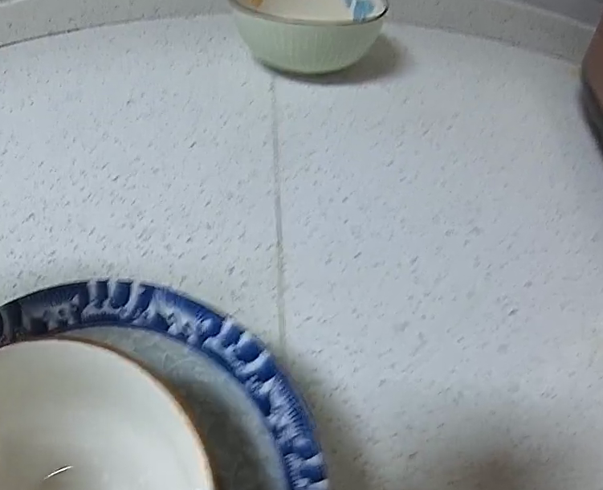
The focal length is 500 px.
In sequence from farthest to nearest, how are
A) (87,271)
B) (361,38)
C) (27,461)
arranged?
1. (361,38)
2. (87,271)
3. (27,461)

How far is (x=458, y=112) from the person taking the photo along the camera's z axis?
12.66 inches

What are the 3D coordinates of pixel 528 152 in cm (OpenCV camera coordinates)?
(14.8, -6.8, 30.2)

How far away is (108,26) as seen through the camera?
0.39 meters

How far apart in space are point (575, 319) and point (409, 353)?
0.09 metres

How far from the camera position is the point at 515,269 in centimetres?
23.4

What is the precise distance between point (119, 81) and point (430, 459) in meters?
0.31

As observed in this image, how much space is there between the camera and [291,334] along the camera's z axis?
0.20m

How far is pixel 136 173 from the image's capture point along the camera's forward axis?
0.27 metres

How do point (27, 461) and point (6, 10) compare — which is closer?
point (27, 461)

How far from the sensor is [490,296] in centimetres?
22.1

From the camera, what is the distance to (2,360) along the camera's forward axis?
0.14m

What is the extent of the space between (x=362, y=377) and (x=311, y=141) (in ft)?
0.48

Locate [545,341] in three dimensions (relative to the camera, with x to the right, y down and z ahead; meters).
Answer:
(0.113, 0.038, 0.208)

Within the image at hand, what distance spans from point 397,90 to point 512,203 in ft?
0.38

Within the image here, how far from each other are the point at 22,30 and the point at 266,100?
0.847ft

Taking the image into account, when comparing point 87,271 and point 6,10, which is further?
point 6,10

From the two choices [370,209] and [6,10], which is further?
[6,10]

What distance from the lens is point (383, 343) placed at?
0.659ft

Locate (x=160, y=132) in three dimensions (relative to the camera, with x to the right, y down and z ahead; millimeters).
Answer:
(-82, -71, 291)

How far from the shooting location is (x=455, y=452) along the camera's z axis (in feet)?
0.56

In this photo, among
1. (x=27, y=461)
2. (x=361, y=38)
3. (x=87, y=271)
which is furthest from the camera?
(x=361, y=38)

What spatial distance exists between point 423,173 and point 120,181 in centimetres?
16.5
